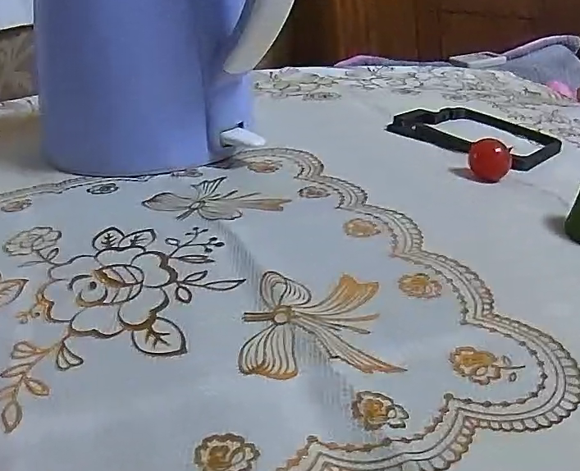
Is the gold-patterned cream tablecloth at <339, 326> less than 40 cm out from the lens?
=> Yes.
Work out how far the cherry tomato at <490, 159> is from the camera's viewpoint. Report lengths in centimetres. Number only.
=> 37
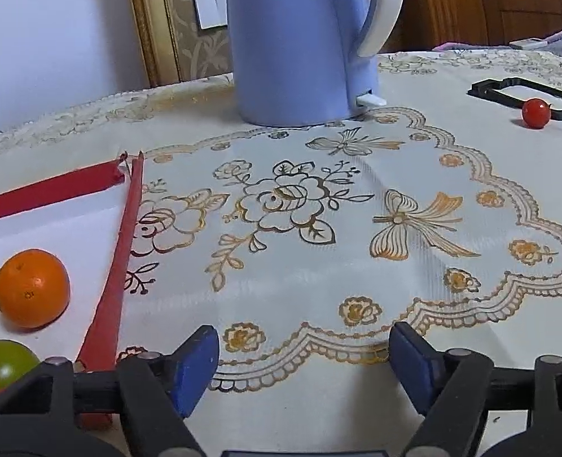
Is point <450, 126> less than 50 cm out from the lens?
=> Yes.
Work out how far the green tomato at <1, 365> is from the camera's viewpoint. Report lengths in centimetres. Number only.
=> 14
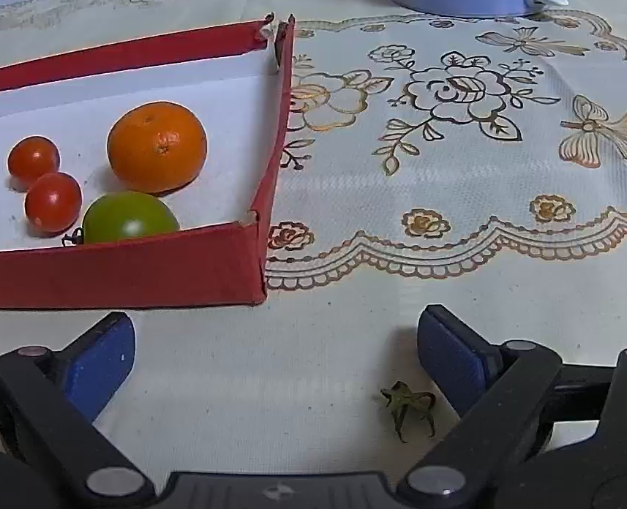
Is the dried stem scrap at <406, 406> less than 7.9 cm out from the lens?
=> No.
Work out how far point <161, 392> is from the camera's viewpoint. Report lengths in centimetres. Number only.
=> 16
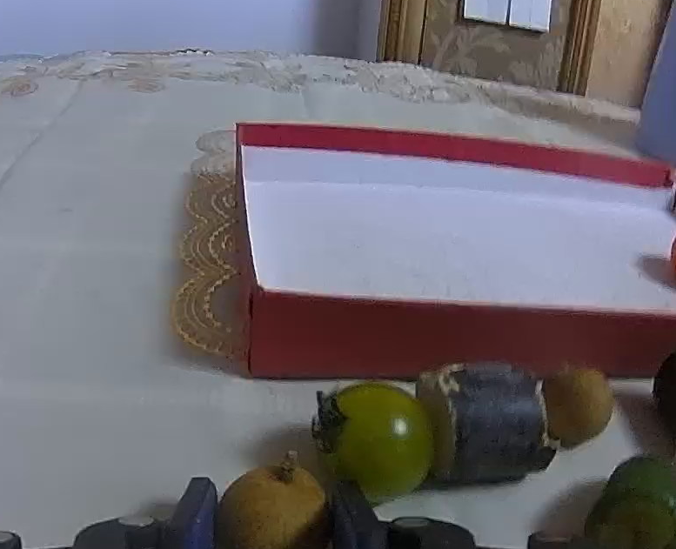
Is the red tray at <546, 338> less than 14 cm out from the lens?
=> No.
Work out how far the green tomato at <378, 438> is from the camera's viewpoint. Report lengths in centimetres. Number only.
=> 16
